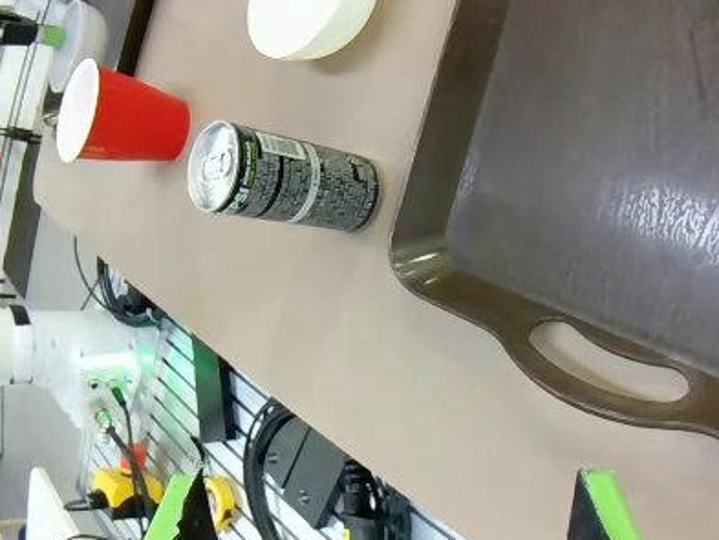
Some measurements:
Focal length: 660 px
> If you number the objects in this photo along a horizontal line so that the red cup @ (114, 118) gets a larger number than the can @ (249, 172), do you start counting from the left or right?
(A) right (B) left
A
> If the can @ (249, 172) and the red cup @ (114, 118) swapped places, would the can @ (249, 172) end up farther right in the picture?
(A) no (B) yes
A
> Suppose the can @ (249, 172) and the red cup @ (114, 118) were shifted, keeping their distances from the camera, so it looked straight through both. Which would be at the back, the can @ (249, 172) or the red cup @ (114, 118)?
(A) the can (B) the red cup
B
> If the camera may only move in a straight line, which of the can @ (249, 172) or the red cup @ (114, 118) is the longer trip to bump?
(A) the red cup (B) the can
A
